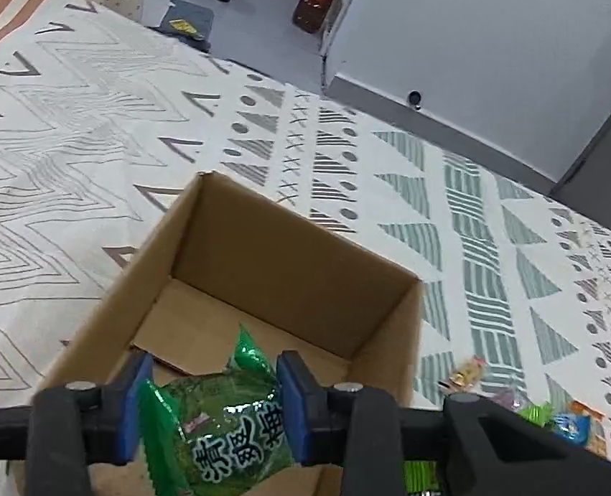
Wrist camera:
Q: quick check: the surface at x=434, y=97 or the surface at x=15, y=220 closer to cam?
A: the surface at x=15, y=220
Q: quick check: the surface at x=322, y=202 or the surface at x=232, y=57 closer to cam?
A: the surface at x=322, y=202
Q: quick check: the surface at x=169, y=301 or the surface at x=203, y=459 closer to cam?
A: the surface at x=203, y=459
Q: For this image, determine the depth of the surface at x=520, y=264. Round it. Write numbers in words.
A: fifty-eight centimetres
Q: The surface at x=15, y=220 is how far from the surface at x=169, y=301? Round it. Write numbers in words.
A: thirteen centimetres
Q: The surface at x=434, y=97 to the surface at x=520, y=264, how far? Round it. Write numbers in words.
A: one hundred twenty centimetres
